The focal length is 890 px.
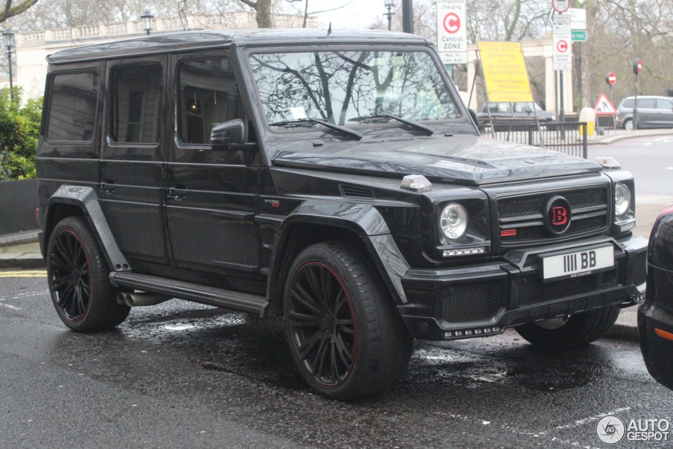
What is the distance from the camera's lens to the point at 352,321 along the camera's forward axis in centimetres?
462

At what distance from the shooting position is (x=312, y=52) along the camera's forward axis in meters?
5.75

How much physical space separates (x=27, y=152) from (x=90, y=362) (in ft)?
27.4

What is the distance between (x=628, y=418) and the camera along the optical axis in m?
4.45

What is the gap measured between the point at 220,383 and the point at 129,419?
73 centimetres

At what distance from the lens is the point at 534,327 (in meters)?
5.77

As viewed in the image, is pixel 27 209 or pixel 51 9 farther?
pixel 51 9

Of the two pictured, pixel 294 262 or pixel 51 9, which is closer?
pixel 294 262

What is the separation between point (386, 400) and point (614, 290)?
1.37 m

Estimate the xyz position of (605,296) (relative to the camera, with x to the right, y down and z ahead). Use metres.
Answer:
(1.43, 0.38, 4.75)

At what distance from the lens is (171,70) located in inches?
235

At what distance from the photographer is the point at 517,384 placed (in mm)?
5102

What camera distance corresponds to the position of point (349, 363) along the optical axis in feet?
15.4

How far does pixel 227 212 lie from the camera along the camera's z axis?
5.52 meters

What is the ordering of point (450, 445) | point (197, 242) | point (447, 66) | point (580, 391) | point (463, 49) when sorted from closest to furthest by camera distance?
point (450, 445) → point (580, 391) → point (197, 242) → point (463, 49) → point (447, 66)

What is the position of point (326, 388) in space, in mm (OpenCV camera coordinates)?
(-53, 890, 4844)

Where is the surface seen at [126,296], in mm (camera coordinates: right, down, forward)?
(-1540, 524, 6527)

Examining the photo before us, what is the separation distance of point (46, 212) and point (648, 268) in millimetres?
4882

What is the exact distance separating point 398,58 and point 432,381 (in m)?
2.23

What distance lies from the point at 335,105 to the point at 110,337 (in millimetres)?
2657

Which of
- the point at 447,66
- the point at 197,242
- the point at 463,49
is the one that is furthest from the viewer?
the point at 447,66

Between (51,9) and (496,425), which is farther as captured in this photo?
(51,9)

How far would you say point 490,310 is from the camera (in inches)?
172
